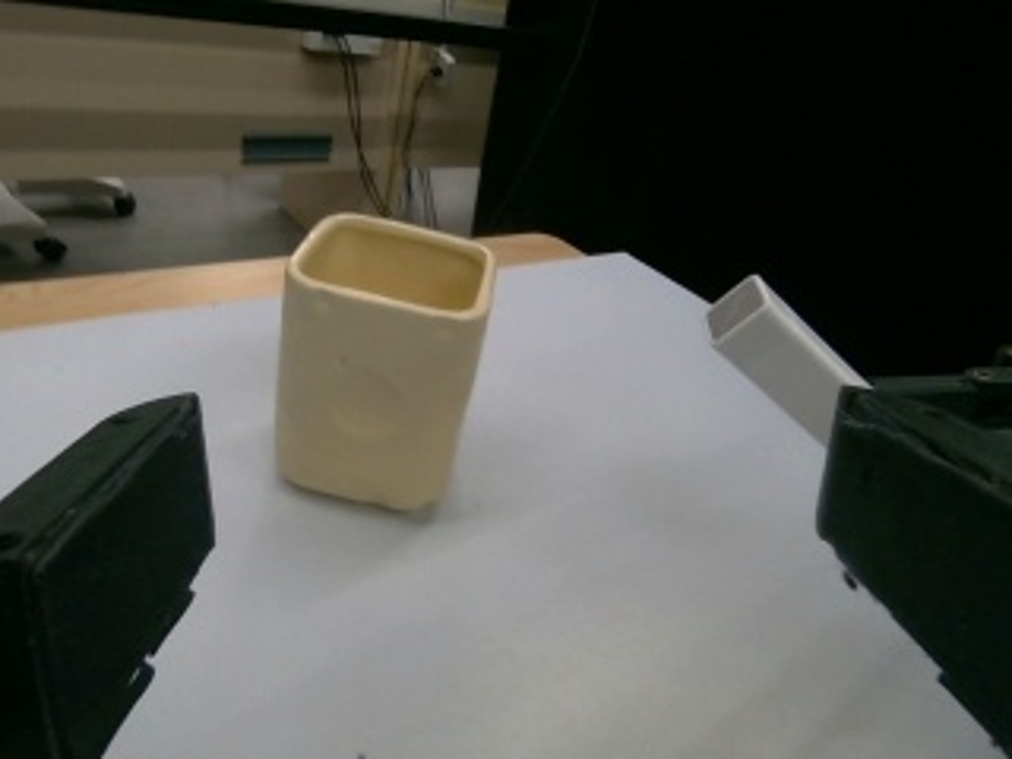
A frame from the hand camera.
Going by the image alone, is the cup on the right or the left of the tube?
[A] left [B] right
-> [A] left
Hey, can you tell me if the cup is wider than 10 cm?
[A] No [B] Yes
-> [A] No
